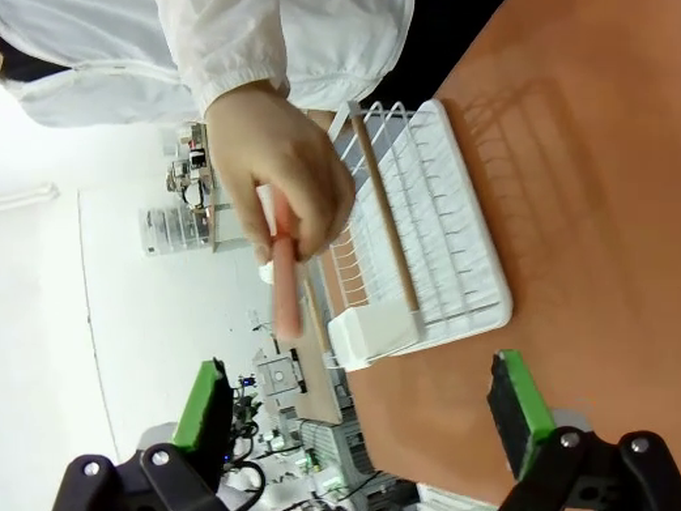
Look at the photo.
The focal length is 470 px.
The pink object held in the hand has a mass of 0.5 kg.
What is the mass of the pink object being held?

The pink object has a mass of 0.5 kg.

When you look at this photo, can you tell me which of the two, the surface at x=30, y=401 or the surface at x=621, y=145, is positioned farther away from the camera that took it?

surface at x=30, y=401

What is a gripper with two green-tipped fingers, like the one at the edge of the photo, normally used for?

It is used for grasping and holding objects so they can be picked up and moved.

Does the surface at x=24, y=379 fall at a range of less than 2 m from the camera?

No

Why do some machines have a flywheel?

A flywheel stores rotational energy and helps keep the machine's speed steady.

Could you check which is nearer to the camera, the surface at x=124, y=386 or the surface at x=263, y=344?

surface at x=124, y=386

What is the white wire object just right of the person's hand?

A dish drying rack

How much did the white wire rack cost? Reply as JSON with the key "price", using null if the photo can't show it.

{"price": null}

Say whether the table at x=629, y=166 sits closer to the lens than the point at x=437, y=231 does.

Yes

